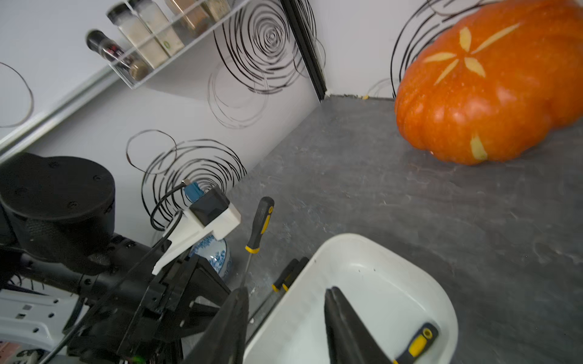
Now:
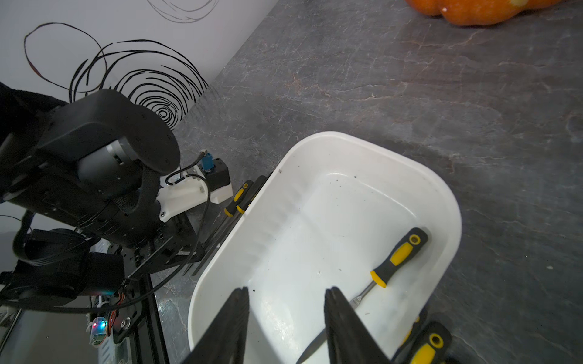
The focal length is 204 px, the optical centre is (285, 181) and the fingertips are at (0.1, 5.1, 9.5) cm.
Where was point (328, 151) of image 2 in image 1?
[352, 248]
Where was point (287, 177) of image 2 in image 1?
[319, 266]
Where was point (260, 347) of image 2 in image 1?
out of view
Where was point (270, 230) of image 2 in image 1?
[303, 311]
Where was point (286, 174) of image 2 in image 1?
[319, 264]
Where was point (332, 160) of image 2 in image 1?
[355, 255]
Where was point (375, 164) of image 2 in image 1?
[390, 264]
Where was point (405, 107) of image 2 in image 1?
[411, 216]
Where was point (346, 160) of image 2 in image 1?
[366, 256]
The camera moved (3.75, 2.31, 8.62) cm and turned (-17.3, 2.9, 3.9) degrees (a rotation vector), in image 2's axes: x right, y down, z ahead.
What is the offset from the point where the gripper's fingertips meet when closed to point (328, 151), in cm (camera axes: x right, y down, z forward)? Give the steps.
Same point in image 1: (352, 248)
Lens distortion: small, but non-square pixels can throw off triangulation
Estimated depth: about 23.0 cm
Right of the camera: about 4.9 cm
Down from the camera: about -3.2 cm
From the fingertips = (right, down, depth) - fingertips = (4.9, -3.2, 23.0) - (0.1, 5.1, 9.5) = (4.8, -8.3, 13.5) cm
Between the fingers? no
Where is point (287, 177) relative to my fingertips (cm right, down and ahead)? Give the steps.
Same point in image 1: (319, 266)
Lens distortion: small
Without the rotation = (319, 266) rotated by (17.3, -2.9, -3.9) degrees = (310, 198)
Parallax in x = 310 - 287 = 23 px
Pixels from centre = 310 - 285 = 25 px
Depth = (focal length * move right - pixels from centre * move ahead) / parallax = (204 * 3.75 - 25 * 8.62) / 23 = (765 - 215.5) / 23 = 549.5 / 23 = 23.9 cm
Right of the camera = (x - centre x) * depth / focal length = (287 - 285) * 23.9 / 204 = 0.2 cm
Down from the camera = (y - centre y) * depth / focal length = (177 - 181) * 23.9 / 204 = -0.5 cm
From the fingertips = (right, down, depth) - fingertips = (0.2, -0.5, 23.9) - (0.1, 5.1, 9.5) = (0.1, -5.6, 14.4) cm
Between the fingers? no
